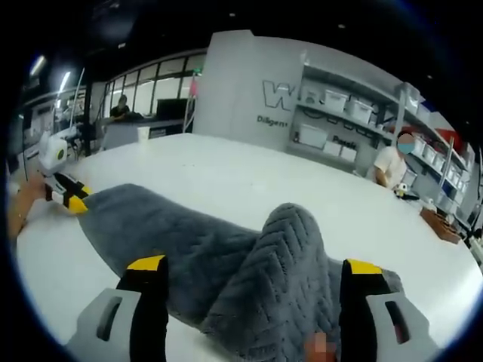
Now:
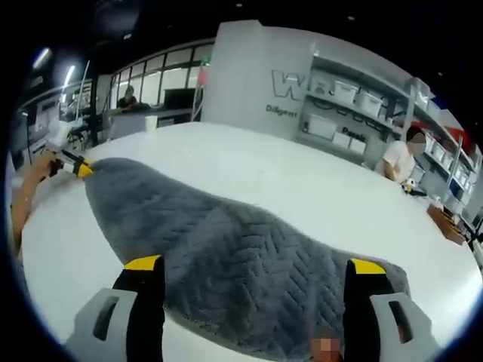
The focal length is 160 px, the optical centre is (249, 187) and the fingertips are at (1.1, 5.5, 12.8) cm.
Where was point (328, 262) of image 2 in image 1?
[325, 272]
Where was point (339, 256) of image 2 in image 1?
[334, 267]
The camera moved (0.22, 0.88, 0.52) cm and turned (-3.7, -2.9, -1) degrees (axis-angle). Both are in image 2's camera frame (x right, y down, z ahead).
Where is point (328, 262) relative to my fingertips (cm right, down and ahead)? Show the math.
Match in image 1: (325, 272)
Lens distortion: too large to triangulate
Depth ~ 16.3 cm
Right of the camera ~ 9.6 cm
Down from the camera ~ 9.1 cm
From the fingertips = (right, down, depth) - fingertips = (9.6, 9.1, 16.3) - (1.1, 5.5, 12.8) = (8.5, 3.6, 3.5) cm
Between the fingers? no
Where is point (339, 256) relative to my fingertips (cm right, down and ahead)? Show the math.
Match in image 1: (334, 267)
Lens distortion: too large to triangulate
Depth ~ 18.6 cm
Right of the camera ~ 12.7 cm
Down from the camera ~ 9.7 cm
From the fingertips = (right, down, depth) - fingertips = (12.7, 9.7, 18.6) - (1.1, 5.5, 12.8) = (11.6, 4.2, 5.8) cm
Between the fingers? no
